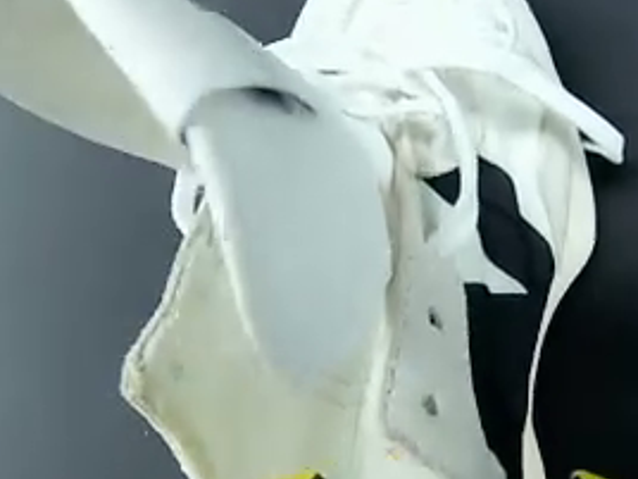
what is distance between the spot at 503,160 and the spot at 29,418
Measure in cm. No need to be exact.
around 36 cm
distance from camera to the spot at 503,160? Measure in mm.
around 128 mm
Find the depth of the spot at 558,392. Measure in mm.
around 158 mm
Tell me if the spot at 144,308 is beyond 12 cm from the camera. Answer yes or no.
yes
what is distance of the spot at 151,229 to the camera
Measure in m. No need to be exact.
around 0.26 m
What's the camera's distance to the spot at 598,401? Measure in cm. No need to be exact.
around 15 cm
